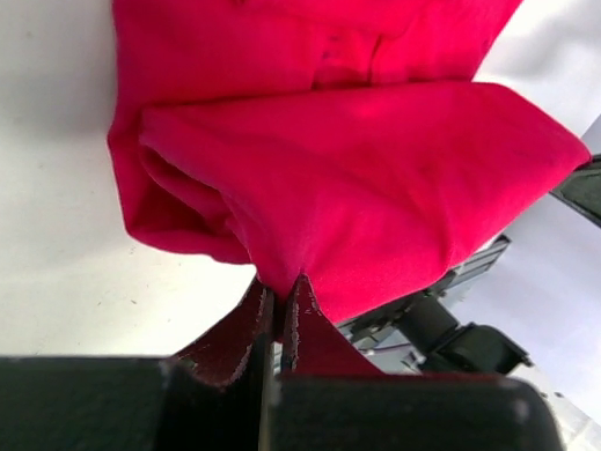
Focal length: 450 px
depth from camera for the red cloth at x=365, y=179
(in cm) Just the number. 17.6
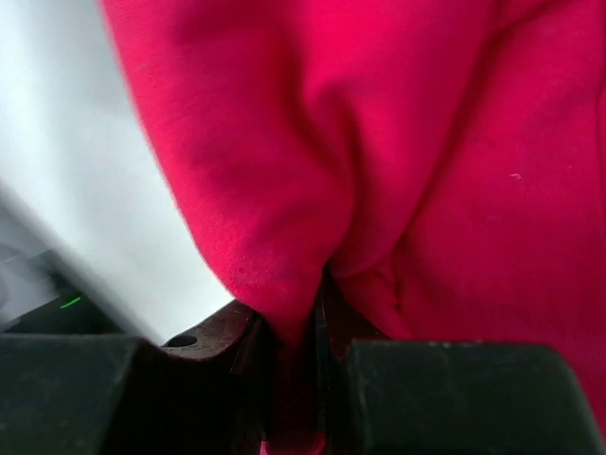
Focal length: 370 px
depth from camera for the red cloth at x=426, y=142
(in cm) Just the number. 12.0
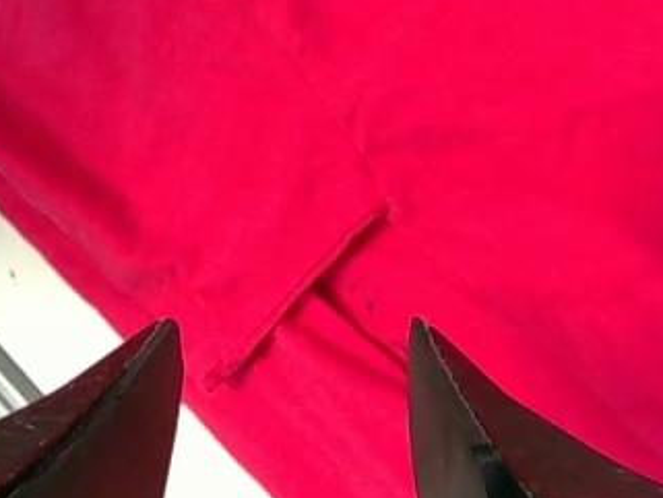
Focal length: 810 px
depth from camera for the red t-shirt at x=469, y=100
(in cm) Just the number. 22.2
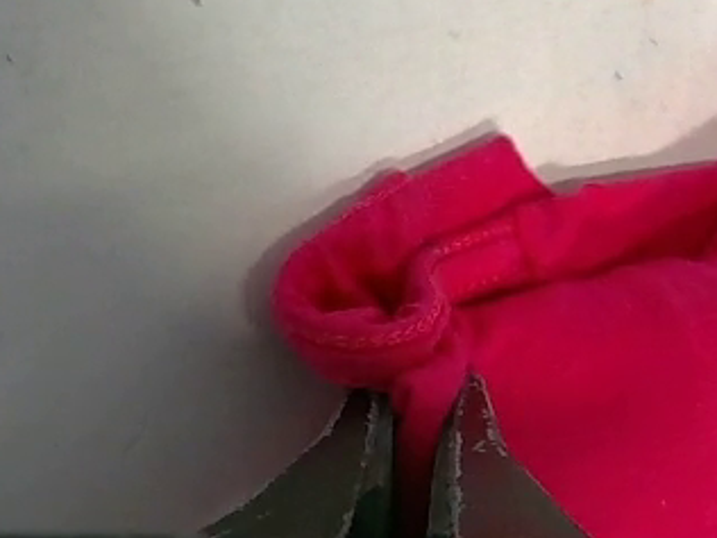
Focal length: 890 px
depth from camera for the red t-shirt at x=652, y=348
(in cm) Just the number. 17.1
